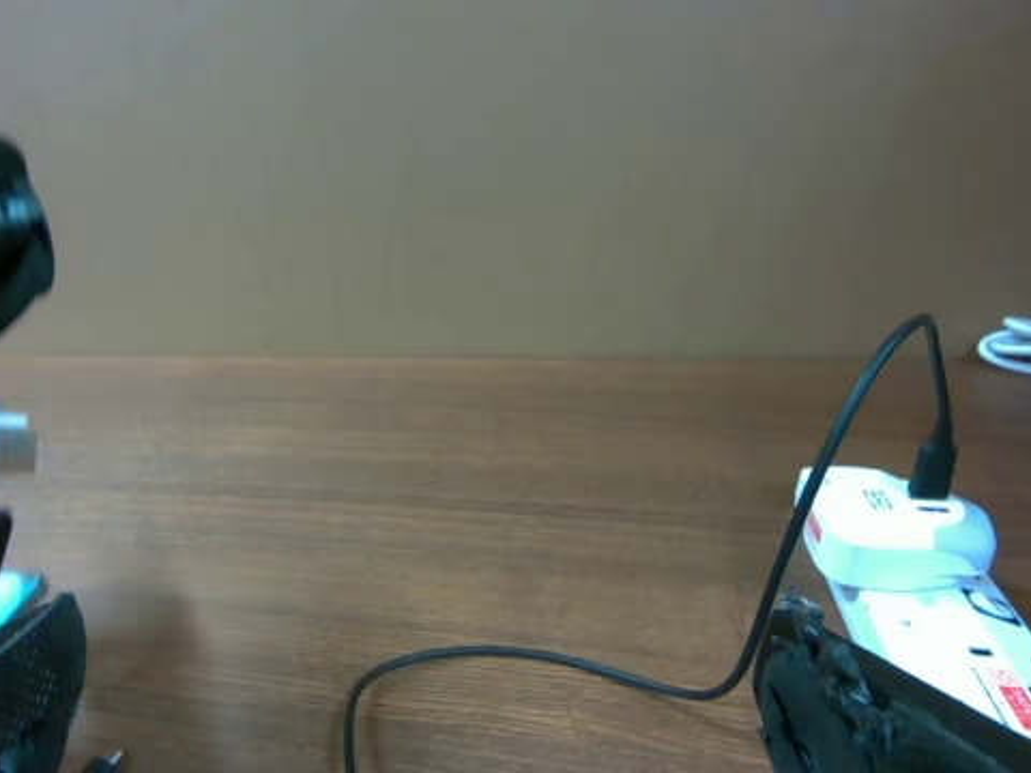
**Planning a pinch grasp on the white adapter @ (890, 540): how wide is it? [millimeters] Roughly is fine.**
43 millimetres

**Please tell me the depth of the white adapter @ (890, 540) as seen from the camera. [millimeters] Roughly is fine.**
300 millimetres

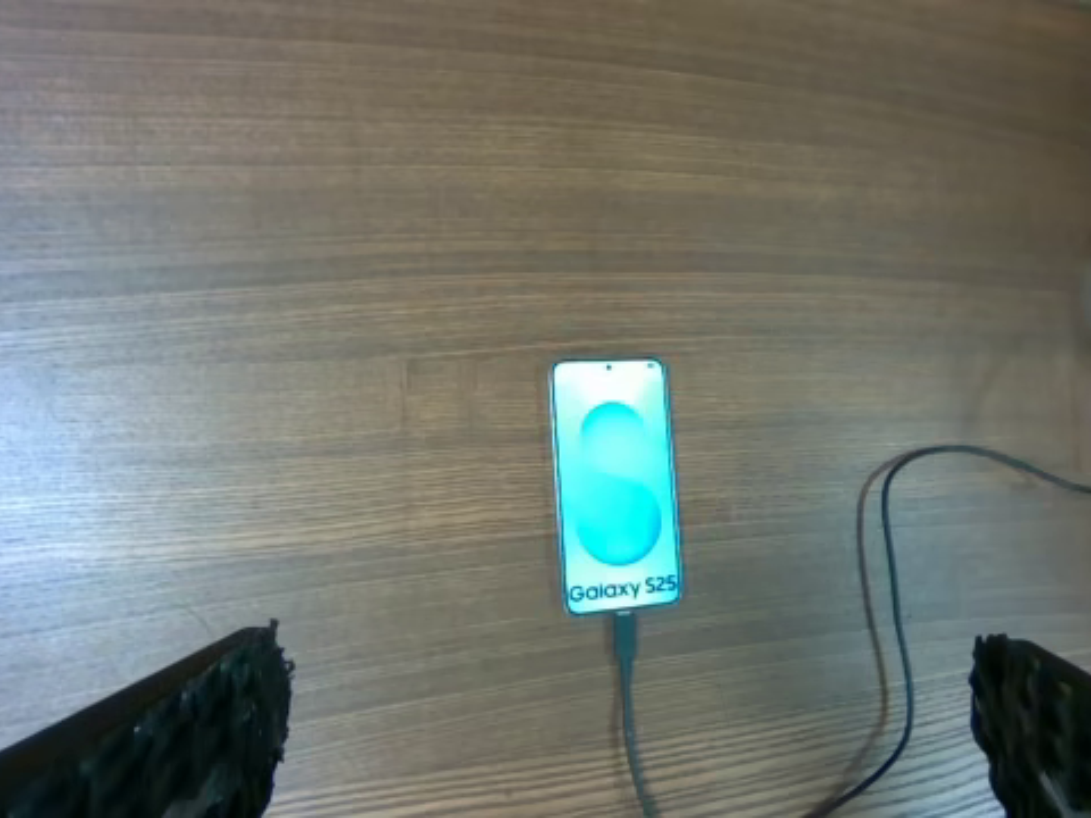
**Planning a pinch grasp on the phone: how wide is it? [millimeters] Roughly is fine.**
70 millimetres

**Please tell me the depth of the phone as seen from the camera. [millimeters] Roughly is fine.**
427 millimetres

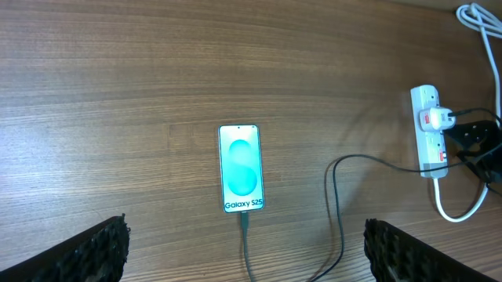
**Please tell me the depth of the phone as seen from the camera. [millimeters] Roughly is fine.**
436 millimetres

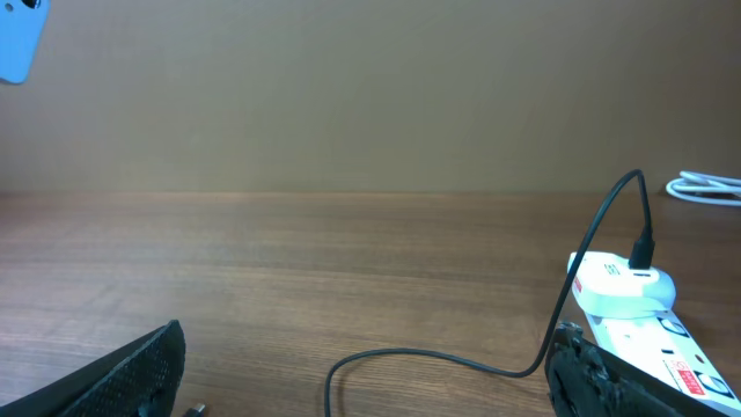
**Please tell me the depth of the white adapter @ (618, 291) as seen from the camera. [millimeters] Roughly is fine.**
300 millimetres

